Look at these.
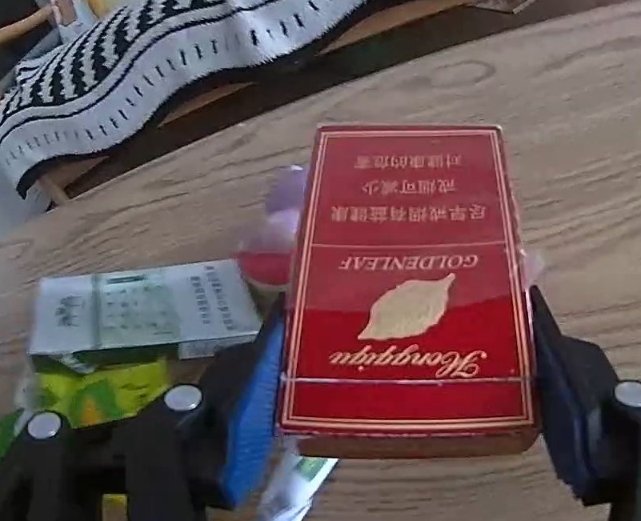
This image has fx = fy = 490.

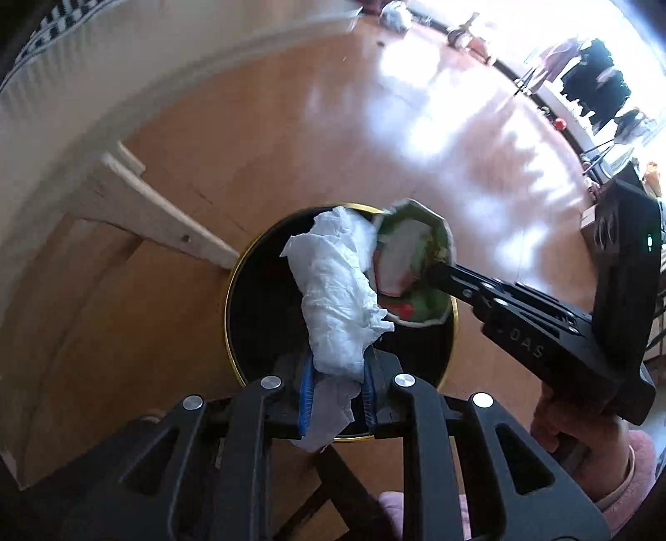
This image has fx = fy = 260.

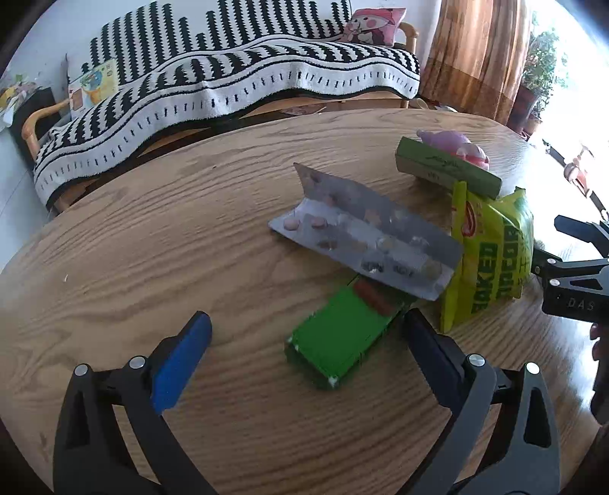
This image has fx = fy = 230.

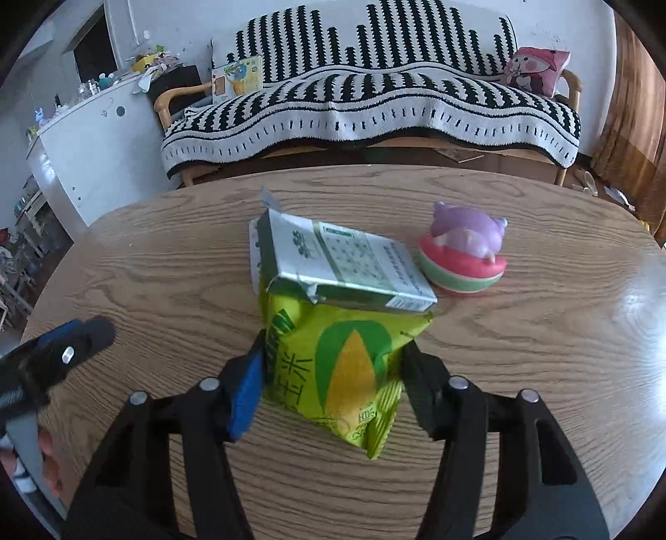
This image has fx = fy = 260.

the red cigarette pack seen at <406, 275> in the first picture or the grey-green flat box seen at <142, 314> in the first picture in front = The red cigarette pack.
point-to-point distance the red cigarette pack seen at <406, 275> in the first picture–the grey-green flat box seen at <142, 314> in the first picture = 12.8 centimetres.
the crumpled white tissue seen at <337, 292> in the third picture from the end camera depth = 10.7 centimetres.
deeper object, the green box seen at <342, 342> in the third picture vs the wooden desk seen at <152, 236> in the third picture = The wooden desk.
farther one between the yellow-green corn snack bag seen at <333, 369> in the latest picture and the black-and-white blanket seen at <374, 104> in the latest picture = The black-and-white blanket.
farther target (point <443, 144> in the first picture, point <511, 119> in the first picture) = Point <511, 119> in the first picture.
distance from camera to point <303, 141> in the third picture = 22.0 centimetres.
